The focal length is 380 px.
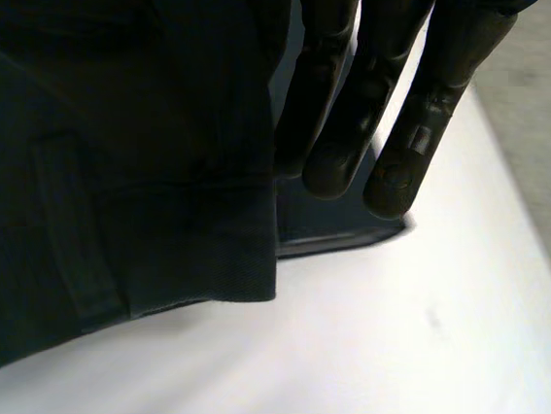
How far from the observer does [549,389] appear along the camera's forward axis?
460 mm

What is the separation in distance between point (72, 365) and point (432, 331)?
28.4 cm

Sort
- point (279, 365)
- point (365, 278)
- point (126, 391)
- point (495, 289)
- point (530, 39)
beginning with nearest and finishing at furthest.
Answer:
point (126, 391) → point (279, 365) → point (365, 278) → point (495, 289) → point (530, 39)

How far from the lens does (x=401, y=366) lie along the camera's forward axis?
0.949 feet

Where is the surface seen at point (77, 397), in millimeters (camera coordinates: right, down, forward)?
(-82, 79, 155)

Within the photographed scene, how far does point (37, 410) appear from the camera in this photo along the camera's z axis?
146 mm

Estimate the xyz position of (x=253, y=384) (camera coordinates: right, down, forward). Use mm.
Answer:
(-12, 97, 208)

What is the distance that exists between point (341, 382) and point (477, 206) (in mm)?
334

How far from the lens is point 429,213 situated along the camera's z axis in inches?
15.39

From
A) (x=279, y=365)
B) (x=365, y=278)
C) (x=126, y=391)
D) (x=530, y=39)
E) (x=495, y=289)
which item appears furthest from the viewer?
(x=530, y=39)

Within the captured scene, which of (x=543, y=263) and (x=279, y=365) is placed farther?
(x=543, y=263)

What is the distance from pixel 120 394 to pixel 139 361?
0.050 feet

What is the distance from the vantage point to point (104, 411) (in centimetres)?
16.0

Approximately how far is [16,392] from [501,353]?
17.19 inches

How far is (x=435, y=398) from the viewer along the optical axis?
1.002 ft

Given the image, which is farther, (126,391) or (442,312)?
(442,312)

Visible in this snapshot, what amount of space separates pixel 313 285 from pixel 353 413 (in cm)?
8.5

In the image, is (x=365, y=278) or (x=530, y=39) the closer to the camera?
(x=365, y=278)

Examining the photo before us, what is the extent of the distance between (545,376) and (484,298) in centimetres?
15.5

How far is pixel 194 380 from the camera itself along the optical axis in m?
0.188

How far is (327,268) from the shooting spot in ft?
0.892

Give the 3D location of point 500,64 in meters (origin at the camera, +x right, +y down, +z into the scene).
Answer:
(0.348, -0.220, 0.589)

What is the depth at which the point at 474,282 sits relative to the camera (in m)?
0.411
